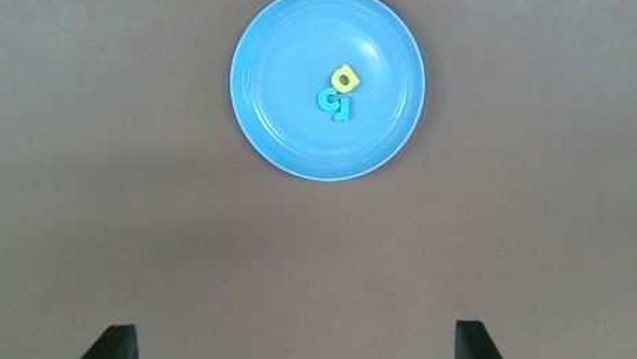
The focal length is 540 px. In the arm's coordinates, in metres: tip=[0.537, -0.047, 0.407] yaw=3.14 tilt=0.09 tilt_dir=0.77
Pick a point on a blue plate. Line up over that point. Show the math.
Blue plate: at (319, 29)
Going straight down, the gripper lands at: (348, 133)
Gap right in the picture ≈ -0.029 m
Gap up in the picture ≈ 0.108 m
Picture right, in the arm's axes = (cos(yaw), sin(yaw)) = (cos(3.14), sin(3.14)) = (-1.000, 0.002)
Picture up, in the arm's axes = (-sin(yaw), cos(yaw)) = (-0.002, -1.000)
Move = gap right × picture right + gap up × picture up = -0.029 × (-1.000, 0.002) + 0.108 × (-0.002, -1.000) = (0.029, -0.108) m
Target = tip + move = (0.537, -0.047) + (0.029, -0.108) = (0.566, -0.155) m
Distance to move = √(0.029² + (-0.108)²) = 0.112 m
Lined up before moving (within 0.02 m)? 0.112 ≥ 0.02, so no
